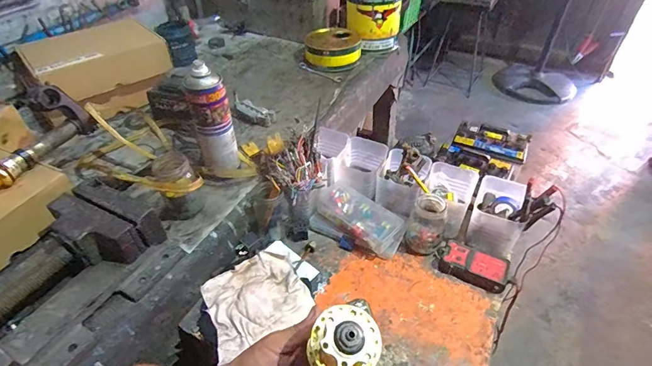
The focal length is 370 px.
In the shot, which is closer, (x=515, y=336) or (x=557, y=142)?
(x=515, y=336)

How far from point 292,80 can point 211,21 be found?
1.361 ft

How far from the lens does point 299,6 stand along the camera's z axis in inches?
43.63

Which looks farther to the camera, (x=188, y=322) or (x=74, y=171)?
(x=74, y=171)

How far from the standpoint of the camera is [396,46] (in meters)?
1.155

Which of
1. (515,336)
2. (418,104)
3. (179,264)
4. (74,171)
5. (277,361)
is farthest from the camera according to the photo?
(418,104)

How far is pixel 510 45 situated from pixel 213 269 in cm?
237.2

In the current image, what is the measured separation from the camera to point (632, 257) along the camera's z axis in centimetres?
121.2

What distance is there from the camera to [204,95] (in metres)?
0.596

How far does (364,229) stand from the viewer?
66.7cm

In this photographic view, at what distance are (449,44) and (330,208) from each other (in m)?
1.746

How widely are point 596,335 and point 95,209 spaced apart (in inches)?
49.45

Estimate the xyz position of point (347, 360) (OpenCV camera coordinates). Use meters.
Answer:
(0.019, 0.153, 0.318)

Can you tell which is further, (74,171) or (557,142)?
(557,142)

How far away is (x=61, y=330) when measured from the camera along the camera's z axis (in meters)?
0.468

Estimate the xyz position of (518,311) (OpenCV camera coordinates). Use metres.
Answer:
(0.570, 0.382, 1.099)

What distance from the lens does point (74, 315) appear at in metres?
0.477

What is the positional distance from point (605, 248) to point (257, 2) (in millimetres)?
1411

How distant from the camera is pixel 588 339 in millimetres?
1024

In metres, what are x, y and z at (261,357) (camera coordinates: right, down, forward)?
(-0.067, 0.183, 0.387)

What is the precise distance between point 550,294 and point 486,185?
2.238 feet

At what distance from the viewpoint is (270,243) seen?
68.4 centimetres

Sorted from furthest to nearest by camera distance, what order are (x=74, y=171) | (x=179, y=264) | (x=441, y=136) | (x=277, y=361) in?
(x=441, y=136) > (x=74, y=171) > (x=179, y=264) > (x=277, y=361)
